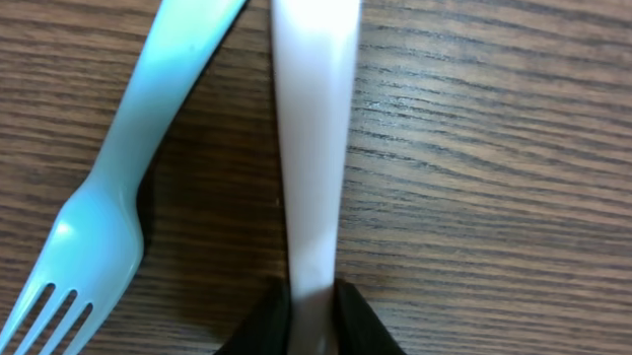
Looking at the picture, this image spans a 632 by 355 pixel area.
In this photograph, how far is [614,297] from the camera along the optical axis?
0.101 meters

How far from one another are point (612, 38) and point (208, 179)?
0.391 feet

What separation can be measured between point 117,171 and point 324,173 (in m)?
0.053

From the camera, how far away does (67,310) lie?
0.302 ft

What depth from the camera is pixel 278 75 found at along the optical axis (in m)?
0.087

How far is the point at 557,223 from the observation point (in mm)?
97

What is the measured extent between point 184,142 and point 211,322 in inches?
2.09

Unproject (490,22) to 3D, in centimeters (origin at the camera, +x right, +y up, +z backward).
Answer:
(4.8, 4.2, -9.0)

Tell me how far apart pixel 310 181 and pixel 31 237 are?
81 mm

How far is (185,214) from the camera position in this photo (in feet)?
0.304

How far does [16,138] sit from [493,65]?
13.3 centimetres

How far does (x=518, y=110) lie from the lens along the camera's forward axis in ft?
0.305

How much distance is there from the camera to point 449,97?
0.092 meters

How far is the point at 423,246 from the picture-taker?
0.097 metres

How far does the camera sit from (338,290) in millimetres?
90

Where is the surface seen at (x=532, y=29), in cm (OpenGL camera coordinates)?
(6.0, 4.1, -9.0)

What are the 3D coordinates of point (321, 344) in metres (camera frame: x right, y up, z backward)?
(0.001, -0.049, -0.096)
